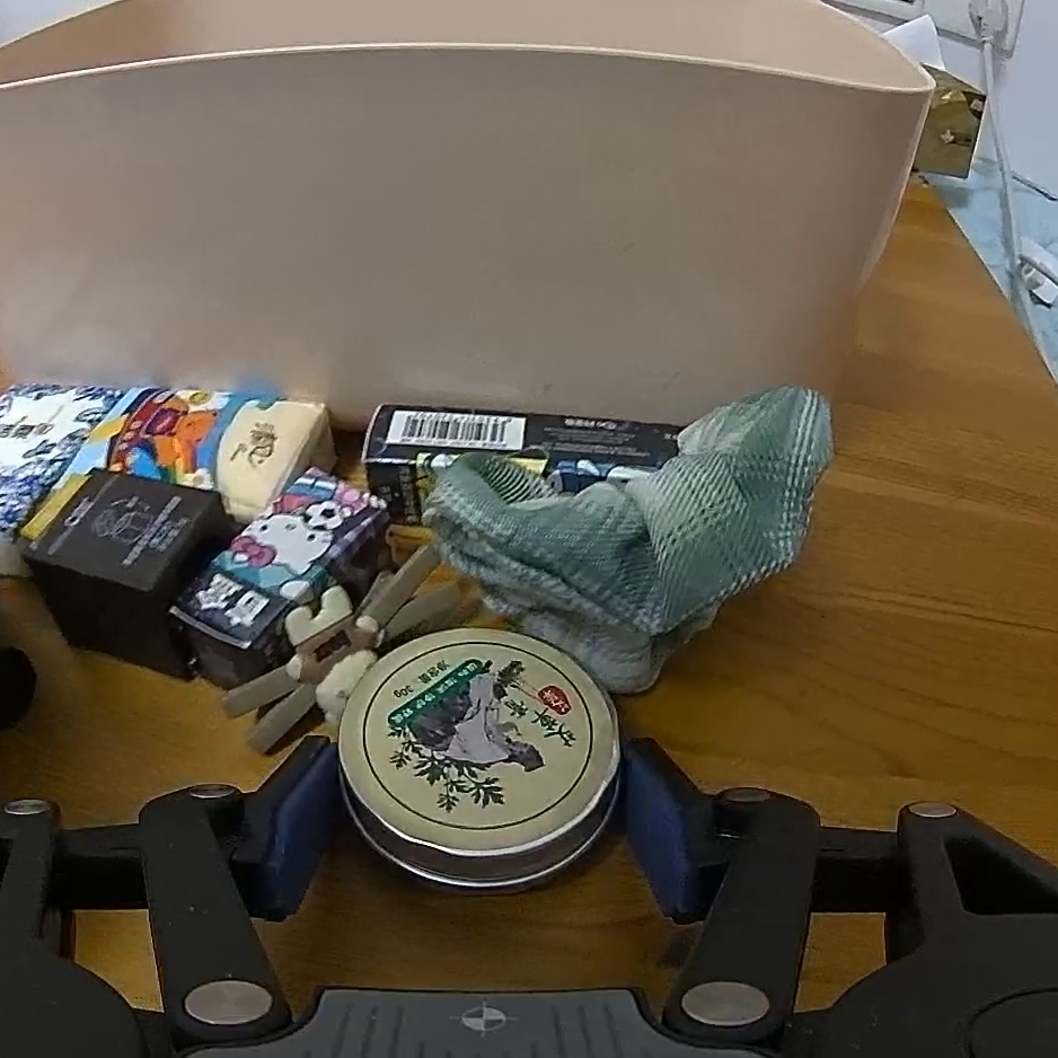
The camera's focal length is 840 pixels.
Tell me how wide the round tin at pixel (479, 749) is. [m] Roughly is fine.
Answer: roughly 0.04 metres
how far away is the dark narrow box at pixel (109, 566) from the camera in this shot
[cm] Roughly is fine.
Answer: roughly 17 centimetres
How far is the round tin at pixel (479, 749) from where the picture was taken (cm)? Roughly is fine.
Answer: roughly 13 centimetres
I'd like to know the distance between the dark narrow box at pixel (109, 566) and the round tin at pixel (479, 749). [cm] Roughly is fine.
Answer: roughly 9 centimetres
